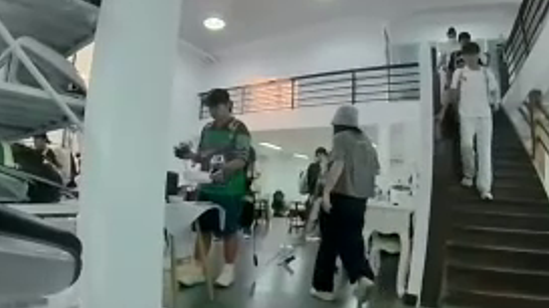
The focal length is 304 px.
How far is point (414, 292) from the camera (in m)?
2.119
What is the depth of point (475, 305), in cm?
194.7
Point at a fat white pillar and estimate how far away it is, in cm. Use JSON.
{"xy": [134, 109], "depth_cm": 103.2}
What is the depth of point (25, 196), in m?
0.983
